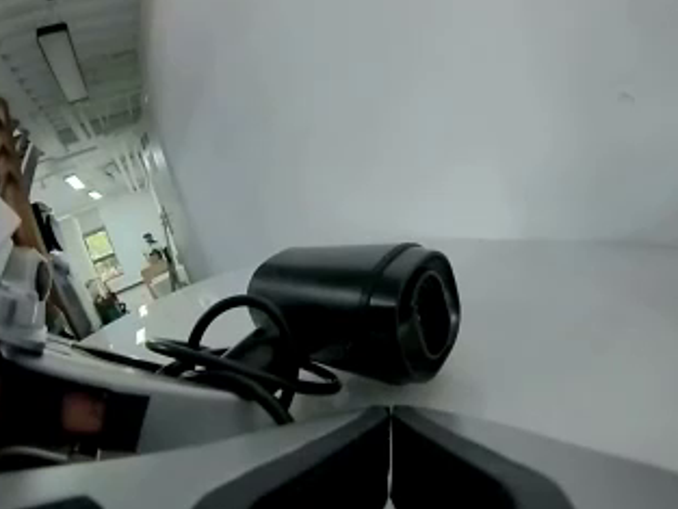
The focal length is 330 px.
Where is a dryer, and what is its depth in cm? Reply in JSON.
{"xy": [351, 306], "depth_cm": 14.8}
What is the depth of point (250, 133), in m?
0.783
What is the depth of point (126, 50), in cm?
203.5
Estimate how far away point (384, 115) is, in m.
0.419
